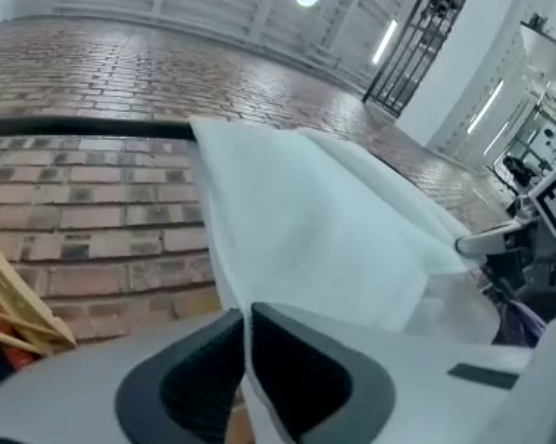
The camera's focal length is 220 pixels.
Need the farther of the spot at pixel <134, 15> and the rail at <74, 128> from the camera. Probably the spot at pixel <134, 15>.
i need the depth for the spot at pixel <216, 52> It's roughly 188 cm from the lens.
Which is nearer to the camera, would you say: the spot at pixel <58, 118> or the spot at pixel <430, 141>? Looks like the spot at pixel <58, 118>.
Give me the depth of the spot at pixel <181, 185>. The camera is 46 cm from the spot at pixel <181, 185>.
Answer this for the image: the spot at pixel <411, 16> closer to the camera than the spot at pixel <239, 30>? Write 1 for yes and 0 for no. 1
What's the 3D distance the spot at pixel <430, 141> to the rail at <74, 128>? I'd say 391 cm.
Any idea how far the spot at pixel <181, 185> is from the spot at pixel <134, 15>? Estimated: 396 cm.
